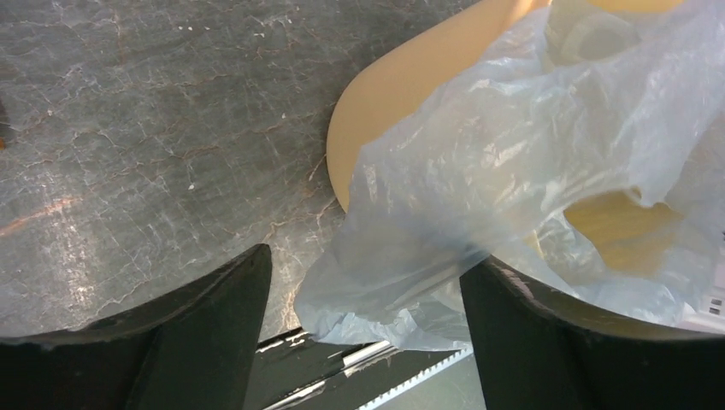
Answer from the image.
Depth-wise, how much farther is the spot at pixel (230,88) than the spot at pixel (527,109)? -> Approximately 0.200 metres
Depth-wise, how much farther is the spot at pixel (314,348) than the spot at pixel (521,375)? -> Approximately 0.301 metres
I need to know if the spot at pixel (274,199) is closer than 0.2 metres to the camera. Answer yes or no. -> No
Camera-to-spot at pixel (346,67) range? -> Approximately 0.383 metres
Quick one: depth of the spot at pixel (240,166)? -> Approximately 0.335 metres
